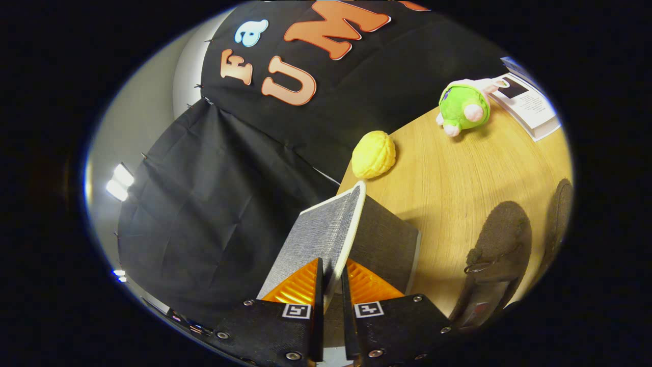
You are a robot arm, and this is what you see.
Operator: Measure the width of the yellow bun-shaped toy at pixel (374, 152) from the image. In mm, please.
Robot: Approximately 126 mm.
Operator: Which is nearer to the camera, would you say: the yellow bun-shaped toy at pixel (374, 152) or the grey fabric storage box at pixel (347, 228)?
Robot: The grey fabric storage box, I think.
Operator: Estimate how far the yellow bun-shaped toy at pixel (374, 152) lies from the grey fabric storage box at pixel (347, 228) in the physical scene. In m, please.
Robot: 0.348 m
